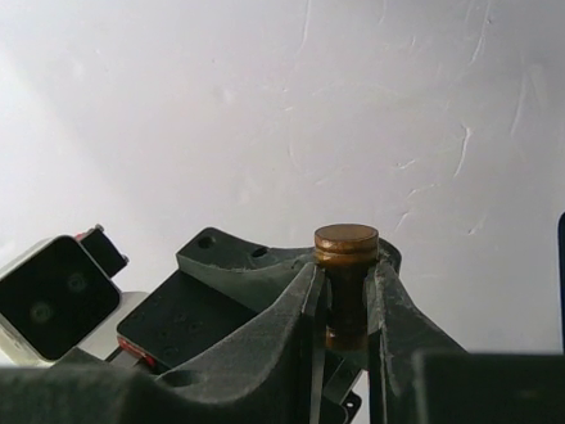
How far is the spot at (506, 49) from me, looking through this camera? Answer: Around 58 cm.
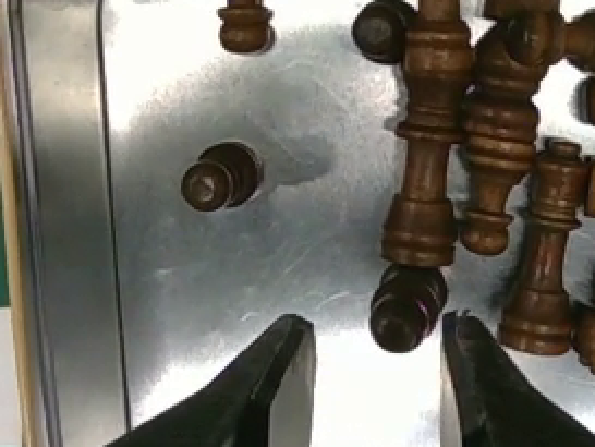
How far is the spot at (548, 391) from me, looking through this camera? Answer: Around 23 cm.
